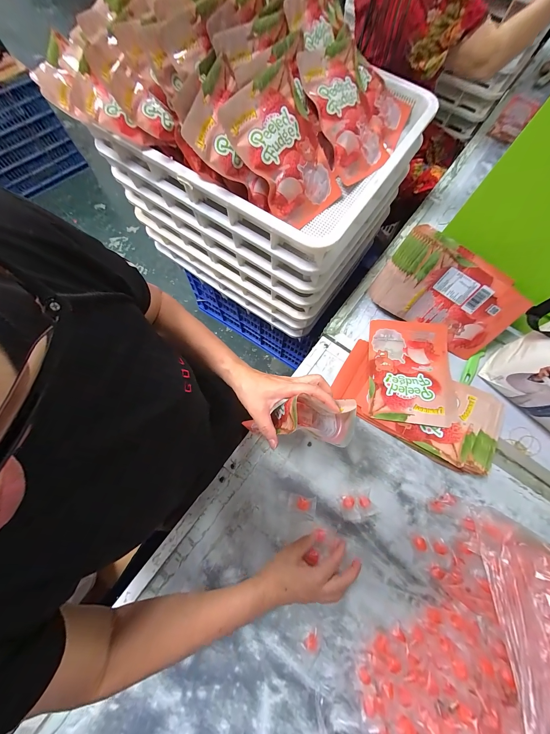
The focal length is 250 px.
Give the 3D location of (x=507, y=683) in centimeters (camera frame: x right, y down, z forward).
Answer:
(35.1, 47.6, 37.8)

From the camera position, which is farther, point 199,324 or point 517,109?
point 517,109

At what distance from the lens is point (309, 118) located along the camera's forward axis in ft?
1.555

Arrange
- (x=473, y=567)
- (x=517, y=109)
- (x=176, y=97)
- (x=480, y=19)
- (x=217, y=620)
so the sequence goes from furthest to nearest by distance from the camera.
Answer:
(x=517, y=109) → (x=480, y=19) → (x=473, y=567) → (x=176, y=97) → (x=217, y=620)

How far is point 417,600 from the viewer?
437 mm

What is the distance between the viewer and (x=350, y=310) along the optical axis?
625mm

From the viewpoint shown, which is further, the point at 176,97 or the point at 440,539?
the point at 440,539

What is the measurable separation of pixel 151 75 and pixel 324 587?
2.701 ft

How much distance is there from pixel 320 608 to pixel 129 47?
0.924 m

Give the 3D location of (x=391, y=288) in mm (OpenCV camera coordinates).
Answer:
(257, -172, 558)

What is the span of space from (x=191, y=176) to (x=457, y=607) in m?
0.874

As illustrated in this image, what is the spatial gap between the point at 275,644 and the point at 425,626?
252 mm

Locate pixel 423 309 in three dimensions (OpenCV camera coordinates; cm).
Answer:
(33.7, -12.9, 57.6)

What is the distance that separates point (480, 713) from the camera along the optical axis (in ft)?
1.201

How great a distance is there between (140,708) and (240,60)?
104.1 centimetres

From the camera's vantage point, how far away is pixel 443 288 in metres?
0.543

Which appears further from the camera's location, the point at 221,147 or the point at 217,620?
the point at 221,147

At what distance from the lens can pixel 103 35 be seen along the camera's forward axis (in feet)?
1.446

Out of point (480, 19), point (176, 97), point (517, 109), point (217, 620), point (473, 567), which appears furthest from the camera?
point (517, 109)

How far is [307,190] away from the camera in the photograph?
48.6cm

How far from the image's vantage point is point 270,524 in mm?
472

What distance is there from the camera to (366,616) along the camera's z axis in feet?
1.407

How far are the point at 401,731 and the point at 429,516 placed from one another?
29.4cm
